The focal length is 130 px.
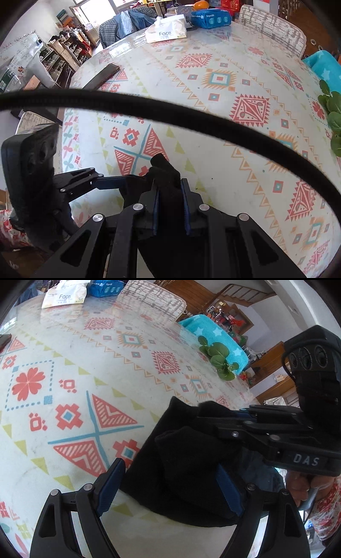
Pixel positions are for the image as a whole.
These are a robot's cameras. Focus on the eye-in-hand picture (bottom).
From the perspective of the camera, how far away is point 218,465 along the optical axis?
99mm

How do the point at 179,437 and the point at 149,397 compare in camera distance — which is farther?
the point at 149,397

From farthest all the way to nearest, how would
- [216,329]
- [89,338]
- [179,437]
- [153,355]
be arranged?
[216,329]
[153,355]
[89,338]
[179,437]

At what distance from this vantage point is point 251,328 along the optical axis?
2915 millimetres

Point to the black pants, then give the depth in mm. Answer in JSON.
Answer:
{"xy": [183, 462], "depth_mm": 102}

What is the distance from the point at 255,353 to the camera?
9.325 ft

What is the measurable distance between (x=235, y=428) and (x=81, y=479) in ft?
0.453

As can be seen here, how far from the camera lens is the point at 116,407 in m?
0.146

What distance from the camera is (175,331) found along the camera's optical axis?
0.397m

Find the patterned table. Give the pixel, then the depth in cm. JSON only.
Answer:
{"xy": [85, 365], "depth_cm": 14.0}

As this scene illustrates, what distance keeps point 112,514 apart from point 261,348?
4848mm

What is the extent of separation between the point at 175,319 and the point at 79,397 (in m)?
0.704

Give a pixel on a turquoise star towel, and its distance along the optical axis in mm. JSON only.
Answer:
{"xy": [215, 335], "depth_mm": 585}

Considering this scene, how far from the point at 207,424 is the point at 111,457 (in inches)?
3.80

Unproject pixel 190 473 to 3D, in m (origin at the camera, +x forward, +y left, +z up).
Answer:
(0.104, -0.018, -0.041)

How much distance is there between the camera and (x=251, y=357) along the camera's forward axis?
2945 millimetres

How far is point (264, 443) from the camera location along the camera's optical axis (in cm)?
6.1

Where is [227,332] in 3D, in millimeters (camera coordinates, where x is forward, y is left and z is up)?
(2089, -1234, 1938)

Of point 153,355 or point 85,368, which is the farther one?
point 153,355

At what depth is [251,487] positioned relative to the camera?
0.064 metres
